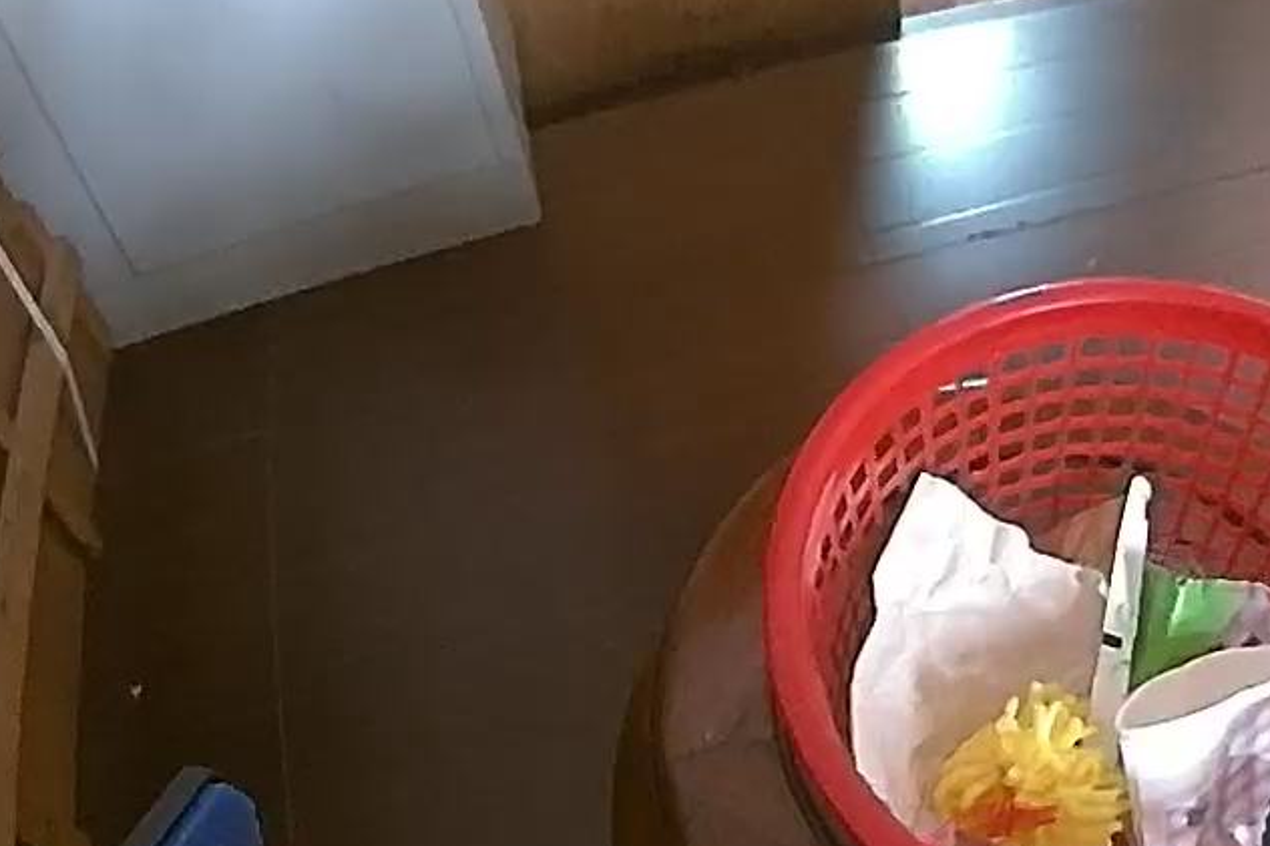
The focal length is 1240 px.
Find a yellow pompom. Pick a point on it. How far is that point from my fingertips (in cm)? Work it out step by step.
Where the fingertips would meet: pixel (762, 751), depth ≈ 13.1 cm
Yellow pompom: pixel (1023, 786), depth ≈ 30.5 cm
Ahead = object depth - fingertip depth = 30.5 - 13.1 = 17.4 cm
Right of the fingertips ≈ 6.7 cm
Down from the fingertips ≈ 5.7 cm
Straight-line distance = sqrt(ahead^2 + right^2 + down^2) = sqrt(17.4^2 + 6.7^2 + 5.7^2) = 19.5 cm
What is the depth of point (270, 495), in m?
1.052
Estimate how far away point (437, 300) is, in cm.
118.7
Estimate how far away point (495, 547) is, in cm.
100.0
